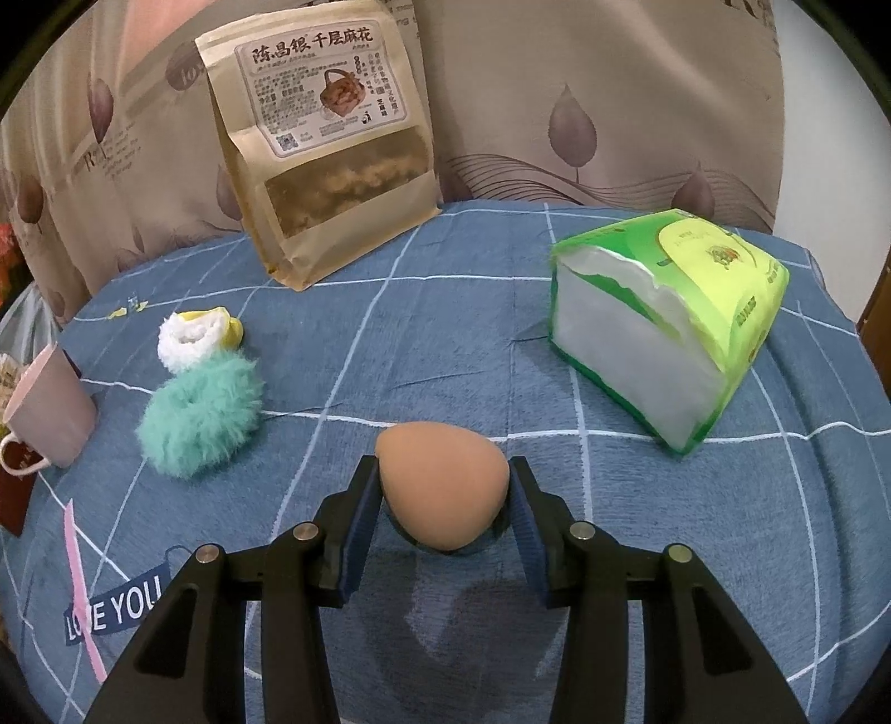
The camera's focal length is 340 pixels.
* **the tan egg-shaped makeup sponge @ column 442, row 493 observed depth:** 3.9 in
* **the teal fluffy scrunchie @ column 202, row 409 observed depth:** 5.5 in
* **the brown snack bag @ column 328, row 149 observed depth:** 8.1 in
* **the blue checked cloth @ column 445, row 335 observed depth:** 7.5 in
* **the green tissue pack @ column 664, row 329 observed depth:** 4.0 in
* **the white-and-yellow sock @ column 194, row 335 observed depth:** 6.5 in
